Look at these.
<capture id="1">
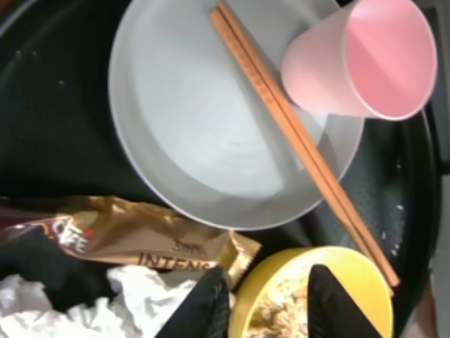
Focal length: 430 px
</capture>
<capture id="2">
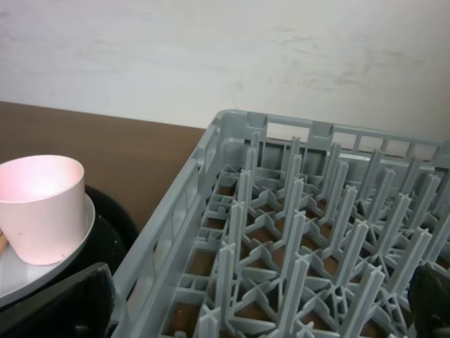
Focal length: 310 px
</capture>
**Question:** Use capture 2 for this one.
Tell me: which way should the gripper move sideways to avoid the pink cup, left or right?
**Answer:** right

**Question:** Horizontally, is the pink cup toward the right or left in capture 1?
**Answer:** right

